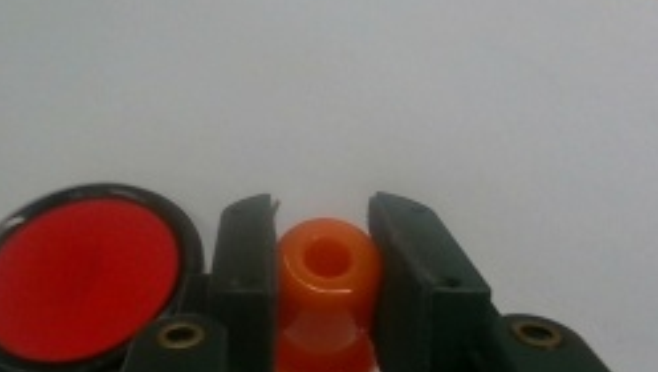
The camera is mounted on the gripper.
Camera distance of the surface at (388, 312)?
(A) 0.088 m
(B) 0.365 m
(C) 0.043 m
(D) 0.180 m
A
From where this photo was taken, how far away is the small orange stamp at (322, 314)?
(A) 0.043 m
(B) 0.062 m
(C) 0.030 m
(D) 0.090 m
D
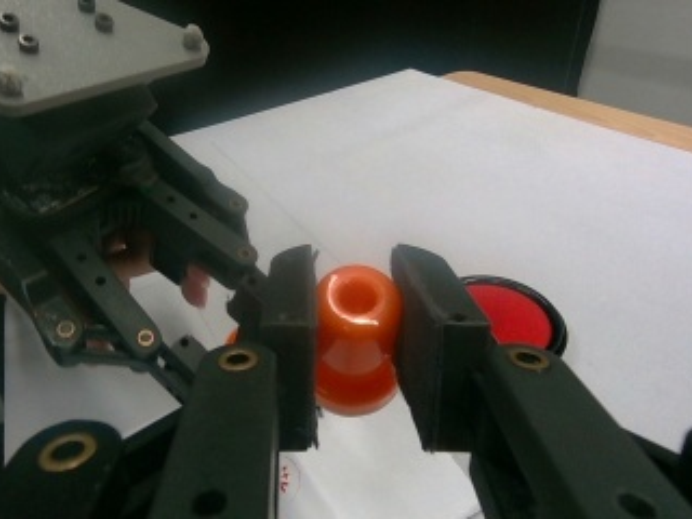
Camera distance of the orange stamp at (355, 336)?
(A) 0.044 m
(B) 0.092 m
B
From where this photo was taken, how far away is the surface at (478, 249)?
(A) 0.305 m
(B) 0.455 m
A
